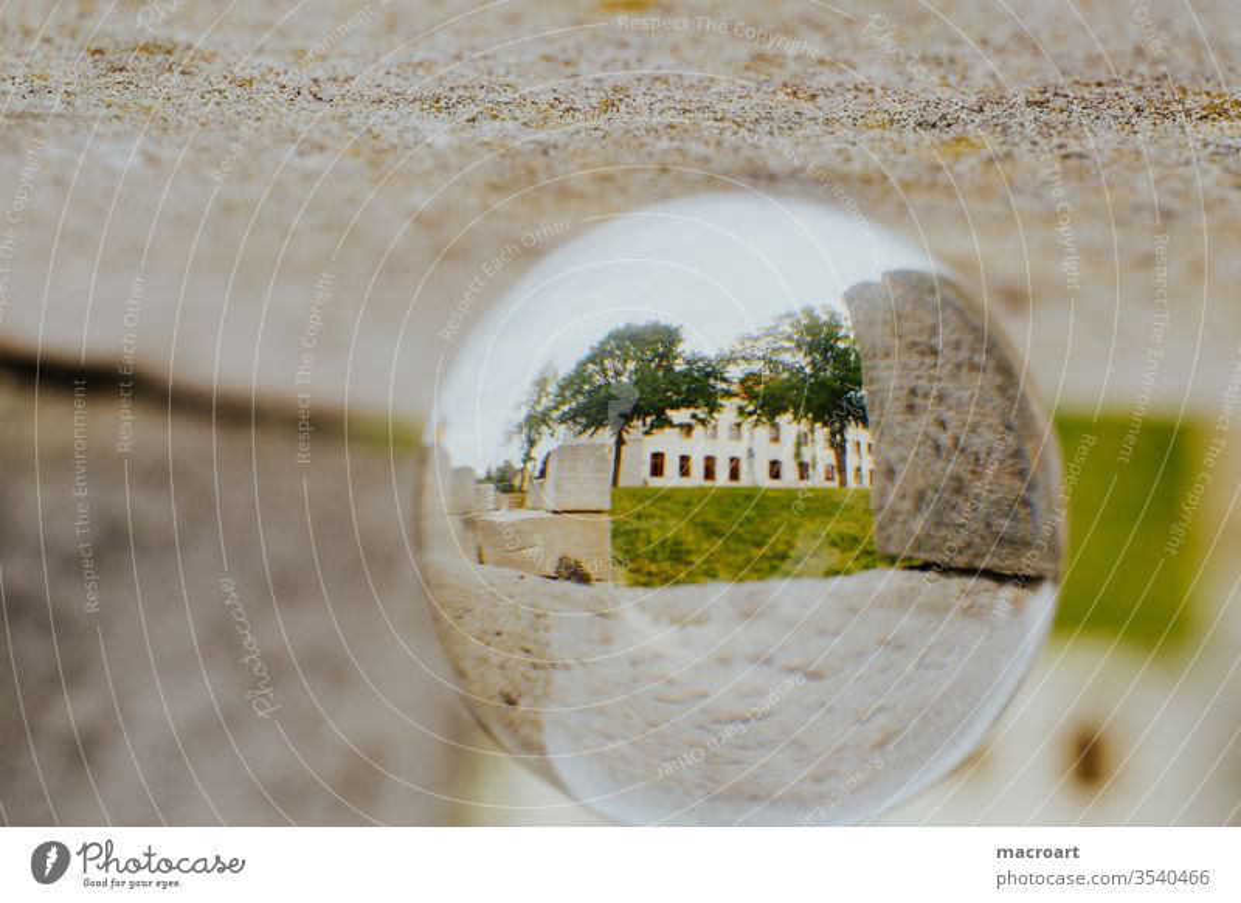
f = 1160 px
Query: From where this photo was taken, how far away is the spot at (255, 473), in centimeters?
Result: 19.7
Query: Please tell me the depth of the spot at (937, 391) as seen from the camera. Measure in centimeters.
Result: 14.3
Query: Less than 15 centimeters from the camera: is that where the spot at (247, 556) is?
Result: No
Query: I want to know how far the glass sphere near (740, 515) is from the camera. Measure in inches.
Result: 5.5
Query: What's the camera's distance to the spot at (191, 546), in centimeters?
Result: 19.5
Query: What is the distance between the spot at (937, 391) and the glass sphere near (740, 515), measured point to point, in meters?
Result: 0.029
